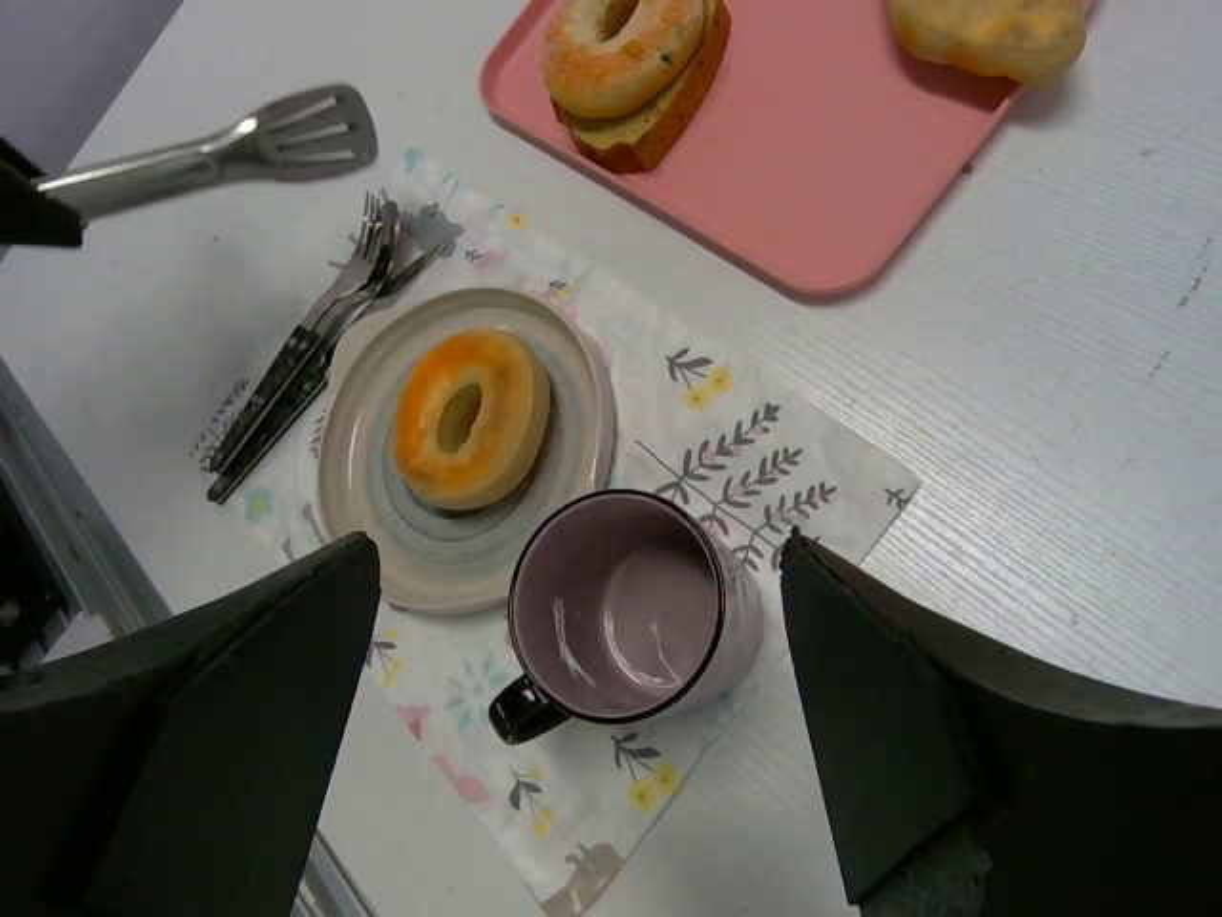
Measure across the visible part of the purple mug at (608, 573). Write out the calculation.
Actual size ~ 8.9 cm
Endpoints: (594, 494), (636, 721)
Apparent size = sqrt((636 - 594)**2 + (721 - 494)**2) = 231 px
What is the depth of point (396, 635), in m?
0.422
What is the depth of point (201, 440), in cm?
52.7
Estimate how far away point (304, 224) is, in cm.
54.1
